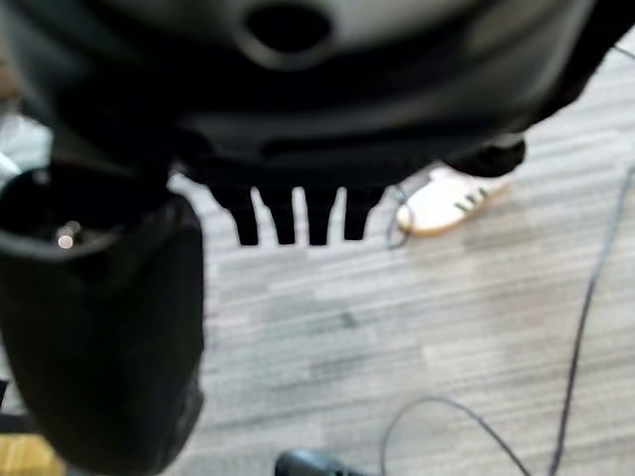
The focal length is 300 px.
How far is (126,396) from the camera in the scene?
74 millimetres

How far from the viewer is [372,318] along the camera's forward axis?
55.2 cm

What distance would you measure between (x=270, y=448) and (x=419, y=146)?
0.554 m

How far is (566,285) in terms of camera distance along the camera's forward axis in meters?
0.514

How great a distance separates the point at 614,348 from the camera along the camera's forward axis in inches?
17.93

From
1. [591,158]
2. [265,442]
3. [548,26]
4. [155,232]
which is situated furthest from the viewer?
[591,158]

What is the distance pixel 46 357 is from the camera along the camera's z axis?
0.209ft

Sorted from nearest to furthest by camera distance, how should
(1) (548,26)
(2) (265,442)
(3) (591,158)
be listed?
(1) (548,26) < (2) (265,442) < (3) (591,158)

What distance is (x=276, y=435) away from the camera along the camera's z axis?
49.1 centimetres

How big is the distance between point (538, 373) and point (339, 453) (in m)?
0.334

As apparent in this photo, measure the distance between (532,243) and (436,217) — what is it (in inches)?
6.94

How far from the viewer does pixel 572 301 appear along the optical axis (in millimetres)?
500

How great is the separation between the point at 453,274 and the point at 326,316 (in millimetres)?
253

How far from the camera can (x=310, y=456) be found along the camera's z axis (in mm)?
461

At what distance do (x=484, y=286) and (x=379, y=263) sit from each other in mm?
192

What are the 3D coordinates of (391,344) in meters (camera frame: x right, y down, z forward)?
(0.132, 0.170, 0.526)

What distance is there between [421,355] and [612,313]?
0.313 meters

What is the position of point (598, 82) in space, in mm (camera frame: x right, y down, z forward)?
(681, -400, 706)

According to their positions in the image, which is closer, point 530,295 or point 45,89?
point 45,89

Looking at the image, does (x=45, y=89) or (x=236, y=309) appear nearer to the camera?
(x=45, y=89)

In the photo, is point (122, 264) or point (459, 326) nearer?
point (122, 264)

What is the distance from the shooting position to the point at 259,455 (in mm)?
481

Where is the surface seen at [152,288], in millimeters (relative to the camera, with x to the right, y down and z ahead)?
(-38, 9, 69)
